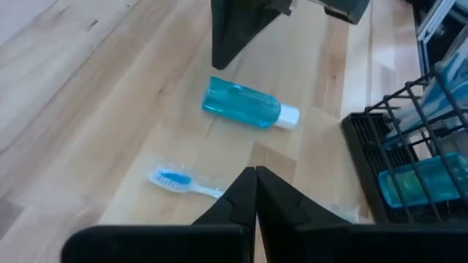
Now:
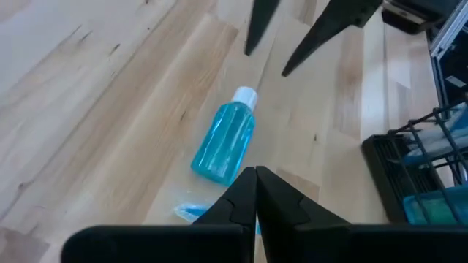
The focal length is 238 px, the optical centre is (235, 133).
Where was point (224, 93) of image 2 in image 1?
[203, 69]
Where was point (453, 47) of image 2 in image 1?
[441, 32]
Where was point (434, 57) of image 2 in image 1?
[421, 41]
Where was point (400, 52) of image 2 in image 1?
[386, 35]
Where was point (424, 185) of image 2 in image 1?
[398, 159]
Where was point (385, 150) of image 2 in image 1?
[363, 127]
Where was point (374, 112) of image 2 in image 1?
[355, 92]
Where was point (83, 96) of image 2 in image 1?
[60, 69]
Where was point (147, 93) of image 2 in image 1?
[125, 67]
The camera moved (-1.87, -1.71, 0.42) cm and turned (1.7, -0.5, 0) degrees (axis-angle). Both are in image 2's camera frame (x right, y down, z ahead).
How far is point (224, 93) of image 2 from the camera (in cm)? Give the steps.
In image 1: (203, 69)
Lens distortion: small
With the camera's turn undone = (203, 69) rotated by (-1.7, 0.5, 0) degrees = (205, 77)
Disparity in x = 205 - 224 = -19 px
Pixels from centre = 205 - 235 = -30 px
Depth = (focal length · move right - pixels from centre · move ahead) / disparity = (238 · (-1.87) - (-30) · 0.42) / (-19) = (-445.06 - (-12.6)) / (-19) = -432.46 / (-19) = 22.8 cm
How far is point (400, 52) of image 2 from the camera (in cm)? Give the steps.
In image 1: (386, 35)
Lens distortion: small
With the camera's turn undone = (386, 35) rotated by (-1.7, 0.5, 0) degrees = (387, 43)
Disparity in x = 387 - 400 = -13 px
Pixels from centre = 387 - 235 = 152 px
Depth = (focal length · move right - pixels from centre · move ahead) / disparity = (238 · (-1.87) - 152 · 0.42) / (-13) = (-445.06 - 63.84) / (-13) = -508.9 / (-13) = 39.1 cm
